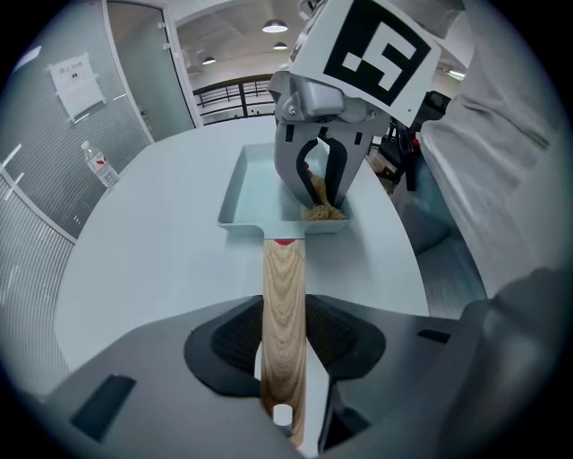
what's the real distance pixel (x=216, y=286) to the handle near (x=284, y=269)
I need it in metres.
0.093 metres
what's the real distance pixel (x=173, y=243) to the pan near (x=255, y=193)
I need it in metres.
0.152 metres
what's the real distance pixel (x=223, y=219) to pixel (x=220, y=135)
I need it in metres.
0.365 metres
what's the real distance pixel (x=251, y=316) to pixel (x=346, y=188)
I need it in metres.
0.158 metres
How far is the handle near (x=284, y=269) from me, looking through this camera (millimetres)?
109 millimetres
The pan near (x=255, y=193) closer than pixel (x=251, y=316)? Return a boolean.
false
